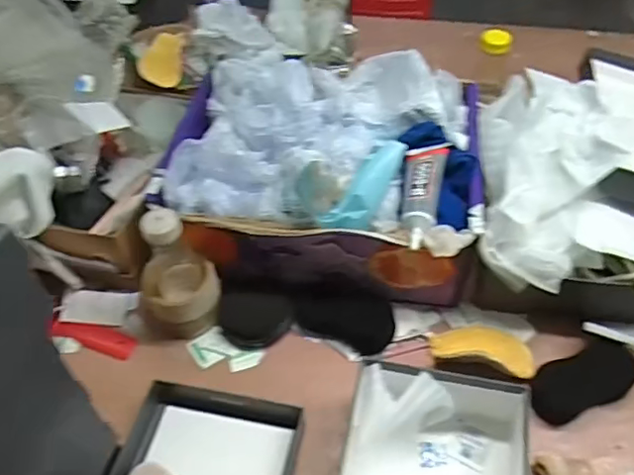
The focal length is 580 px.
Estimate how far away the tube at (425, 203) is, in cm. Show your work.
Endpoints: (432, 146), (411, 249)
True span ≈ 12.6 cm
Span in the image = √((432 − 411)² + (249 − 146)²) = 105 px
Distance from the camera = focal length × true span ÷ span in the image = 580 × 12.6 ÷ 105 = 69.6 cm
